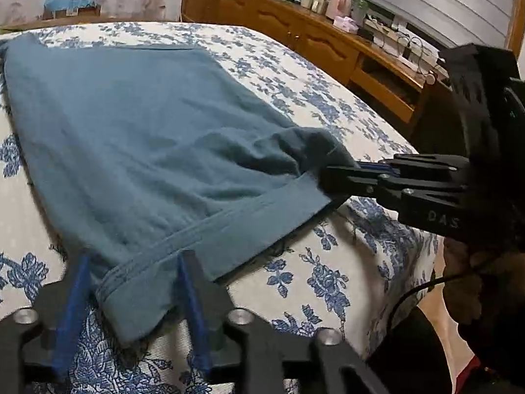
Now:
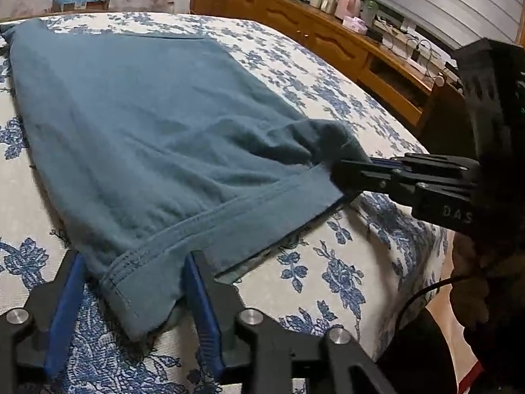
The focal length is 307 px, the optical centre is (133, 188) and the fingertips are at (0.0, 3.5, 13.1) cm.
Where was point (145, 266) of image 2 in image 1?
[134, 279]
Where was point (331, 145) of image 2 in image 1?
[317, 152]
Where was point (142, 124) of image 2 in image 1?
[132, 138]
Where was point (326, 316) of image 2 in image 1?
[311, 319]
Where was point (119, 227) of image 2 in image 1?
[110, 242]
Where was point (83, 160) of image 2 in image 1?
[75, 176]
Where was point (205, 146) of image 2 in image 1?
[193, 160]
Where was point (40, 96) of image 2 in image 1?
[32, 111]
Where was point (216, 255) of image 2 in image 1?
[205, 266]
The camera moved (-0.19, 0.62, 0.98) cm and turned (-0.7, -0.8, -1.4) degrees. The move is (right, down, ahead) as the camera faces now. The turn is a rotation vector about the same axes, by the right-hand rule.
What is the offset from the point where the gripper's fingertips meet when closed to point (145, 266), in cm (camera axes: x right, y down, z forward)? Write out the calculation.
In image 1: (134, 279)
Lens distortion: small
Without the rotation = (134, 279) rotated by (0.7, 0.8, 1.4) degrees = (136, 275)
Shift in x = 136 − 145 = -9 px, too small to triangulate
Depth ≈ 11.6 cm
Right of the camera = (x − centre x) × depth / focal length = (145 − 133) × 11.6 / 307 = 0.5 cm
Down from the camera = (y − centre y) × depth / focal length = (266 − 188) × 11.6 / 307 = 2.9 cm
Offset = (right, down, depth) − fingertips = (0.5, 2.9, 11.6) − (0.0, 3.5, 13.1) = (0.5, -0.6, -1.5) cm
Is that point where the fingertips would close? yes
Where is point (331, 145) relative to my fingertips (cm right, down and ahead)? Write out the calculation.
In image 1: (317, 152)
Lens distortion: too large to triangulate
Depth ≈ 17.1 cm
Right of the camera ≈ 13.1 cm
Down from the camera ≈ -2.9 cm
Offset = (right, down, depth) − fingertips = (13.1, -2.9, 17.1) − (0.0, 3.5, 13.1) = (13.1, -6.4, 4.0) cm
Is that point where the fingertips would close? no
